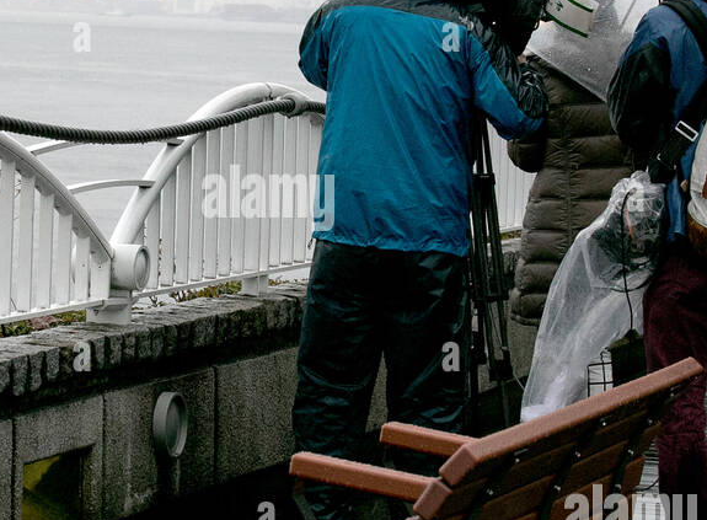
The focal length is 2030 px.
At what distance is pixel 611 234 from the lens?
5.39 meters

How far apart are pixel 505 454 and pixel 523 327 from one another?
5.28m

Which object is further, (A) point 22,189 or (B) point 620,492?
(A) point 22,189

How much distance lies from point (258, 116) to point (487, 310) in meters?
1.12

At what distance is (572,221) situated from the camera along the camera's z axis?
6.58m

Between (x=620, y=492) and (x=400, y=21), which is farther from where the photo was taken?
(x=400, y=21)

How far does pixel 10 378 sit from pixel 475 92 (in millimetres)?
1384

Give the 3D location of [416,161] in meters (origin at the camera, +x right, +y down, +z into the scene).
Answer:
(0.16, -0.25, 5.20)

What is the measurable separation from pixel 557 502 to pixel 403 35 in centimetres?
165

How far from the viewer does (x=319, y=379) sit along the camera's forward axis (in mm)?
5388

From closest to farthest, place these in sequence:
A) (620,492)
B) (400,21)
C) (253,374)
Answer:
(620,492) < (400,21) < (253,374)

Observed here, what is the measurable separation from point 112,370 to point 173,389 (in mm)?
329

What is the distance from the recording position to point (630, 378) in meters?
9.22

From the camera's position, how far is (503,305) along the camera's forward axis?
5.75 meters

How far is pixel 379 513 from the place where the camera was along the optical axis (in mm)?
6460

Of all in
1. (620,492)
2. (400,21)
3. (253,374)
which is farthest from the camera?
(253,374)

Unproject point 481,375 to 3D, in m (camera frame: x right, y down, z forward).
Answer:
(0.53, 0.48, 8.41)

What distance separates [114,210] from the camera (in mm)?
34140

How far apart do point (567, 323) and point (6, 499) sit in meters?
1.60

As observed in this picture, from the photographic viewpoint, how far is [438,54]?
514 centimetres

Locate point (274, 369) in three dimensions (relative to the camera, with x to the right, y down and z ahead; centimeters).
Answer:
(-25, 34, 638)

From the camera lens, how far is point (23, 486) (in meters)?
5.24

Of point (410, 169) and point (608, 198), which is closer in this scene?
point (410, 169)
